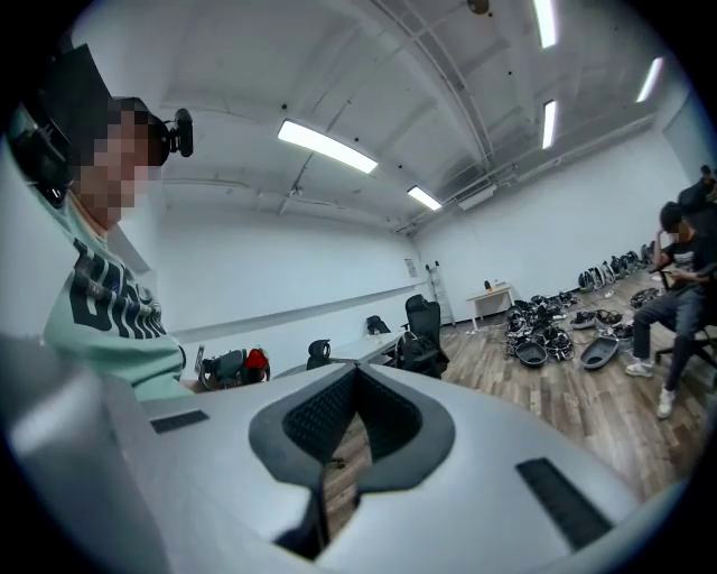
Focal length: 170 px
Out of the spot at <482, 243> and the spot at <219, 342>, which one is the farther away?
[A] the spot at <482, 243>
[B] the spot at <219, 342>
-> [A]
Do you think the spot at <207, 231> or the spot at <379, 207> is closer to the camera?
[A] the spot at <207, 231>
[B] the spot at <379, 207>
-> [A]
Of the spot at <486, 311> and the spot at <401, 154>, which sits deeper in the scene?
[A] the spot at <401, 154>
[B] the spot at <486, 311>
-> [B]
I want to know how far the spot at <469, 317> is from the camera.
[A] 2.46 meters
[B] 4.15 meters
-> [B]
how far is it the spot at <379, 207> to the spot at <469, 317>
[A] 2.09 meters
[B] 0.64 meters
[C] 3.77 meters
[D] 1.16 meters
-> [C]
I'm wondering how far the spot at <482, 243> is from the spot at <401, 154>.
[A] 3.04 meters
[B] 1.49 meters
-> [A]
